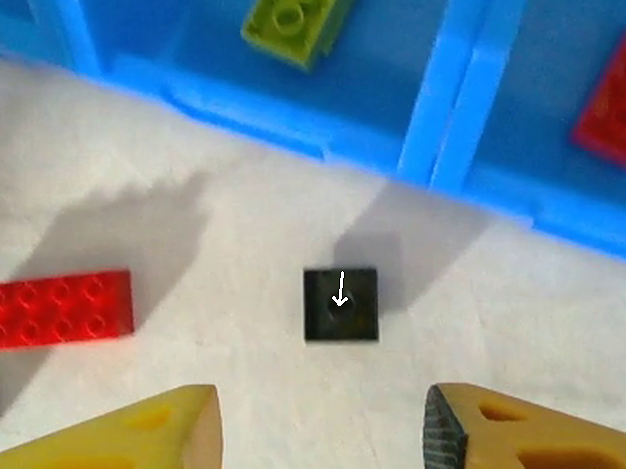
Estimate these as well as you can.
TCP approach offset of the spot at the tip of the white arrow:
15.3 centimetres
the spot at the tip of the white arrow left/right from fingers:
0.9 centimetres to the right
